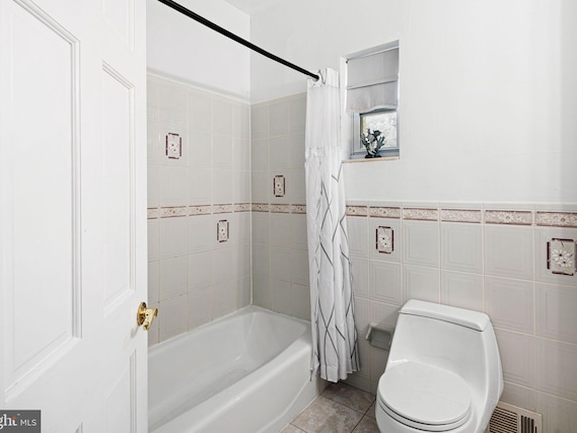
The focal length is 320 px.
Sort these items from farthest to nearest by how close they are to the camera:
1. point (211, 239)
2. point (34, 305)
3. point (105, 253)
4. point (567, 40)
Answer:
point (211, 239) → point (567, 40) → point (105, 253) → point (34, 305)

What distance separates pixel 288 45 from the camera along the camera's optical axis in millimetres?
2175

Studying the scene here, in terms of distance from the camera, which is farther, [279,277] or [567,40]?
[279,277]

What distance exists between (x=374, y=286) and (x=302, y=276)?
53 centimetres

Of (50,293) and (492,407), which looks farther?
(492,407)

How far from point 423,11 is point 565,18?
0.61 m

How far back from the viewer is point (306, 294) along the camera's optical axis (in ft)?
7.16

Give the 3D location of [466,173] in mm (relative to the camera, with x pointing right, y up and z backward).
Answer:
(882, 210, -1550)

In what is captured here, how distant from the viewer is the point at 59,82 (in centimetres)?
58

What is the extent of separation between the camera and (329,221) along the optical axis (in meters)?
1.79

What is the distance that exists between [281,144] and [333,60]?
0.63 m

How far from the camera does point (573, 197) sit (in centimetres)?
131

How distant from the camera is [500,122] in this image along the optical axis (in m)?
1.45

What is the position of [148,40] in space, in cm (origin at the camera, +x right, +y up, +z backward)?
(-78, 98, -179)

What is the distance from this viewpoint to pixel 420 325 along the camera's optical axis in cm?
157

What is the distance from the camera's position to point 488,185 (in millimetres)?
1500

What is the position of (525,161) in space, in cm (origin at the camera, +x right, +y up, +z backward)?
(107, 25, -140)

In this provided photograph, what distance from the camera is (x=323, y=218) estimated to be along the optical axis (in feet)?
5.97

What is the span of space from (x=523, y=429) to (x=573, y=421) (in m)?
0.20

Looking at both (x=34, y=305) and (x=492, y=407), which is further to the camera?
(x=492, y=407)

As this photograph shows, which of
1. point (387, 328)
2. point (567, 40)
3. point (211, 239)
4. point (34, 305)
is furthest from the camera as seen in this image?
point (211, 239)

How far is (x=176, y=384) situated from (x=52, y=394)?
1467 millimetres

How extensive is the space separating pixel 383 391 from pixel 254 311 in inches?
48.9
